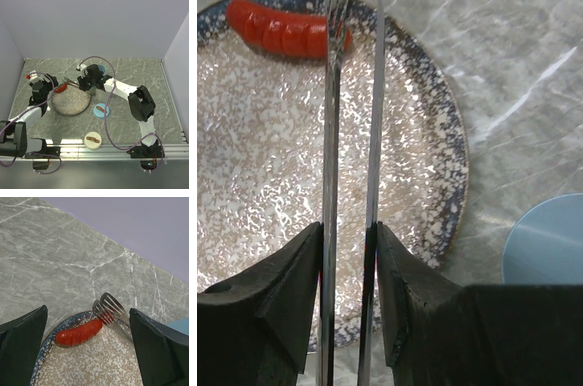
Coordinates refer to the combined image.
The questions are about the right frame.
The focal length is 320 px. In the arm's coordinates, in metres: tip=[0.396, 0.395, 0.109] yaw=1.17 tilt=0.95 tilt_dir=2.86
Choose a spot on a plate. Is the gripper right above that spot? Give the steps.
Plate: pixel (449, 144)
Spot straight below the gripper: (372, 223)
Gap right in the image ~ 0.056 m
Gap up in the image ~ 0.053 m
Image right, in the arm's axes = (cos(yaw), sin(yaw)) = (cos(1.17), sin(1.17)) = (0.390, 0.921)
Image up, in the arm's axes = (-sin(yaw), cos(yaw)) = (-0.921, 0.390)
Move = gap right * image right + gap up * image up = 0.056 * (0.390, 0.921) + 0.053 * (-0.921, 0.390) = (-0.027, 0.072) m
Target = tip + move = (0.396, 0.395) + (-0.027, 0.072) = (0.369, 0.467) m
Length of the move = sqrt((-0.027)**2 + 0.072**2) = 0.077 m
Lined up (within 0.02 m)? 0.077 >= 0.02, so no
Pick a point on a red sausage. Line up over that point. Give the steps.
Red sausage: pixel (284, 32)
Spot straight below the gripper: (372, 223)
Gap right in the image ~ -0.057 m
Gap up in the image ~ 0.134 m
Image right, in the arm's axes = (cos(yaw), sin(yaw)) = (cos(1.17), sin(1.17)) = (0.390, 0.921)
Image up, in the arm's axes = (-sin(yaw), cos(yaw)) = (-0.921, 0.390)
Move = gap right * image right + gap up * image up = -0.057 * (0.390, 0.921) + 0.134 * (-0.921, 0.390) = (-0.146, 0.000) m
Target = tip + move = (0.396, 0.395) + (-0.146, 0.000) = (0.250, 0.395) m
Length of the move = sqrt((-0.146)**2 + 0.000**2) = 0.146 m
Lined up before moving (within 0.02 m)? 0.146 >= 0.02, so no
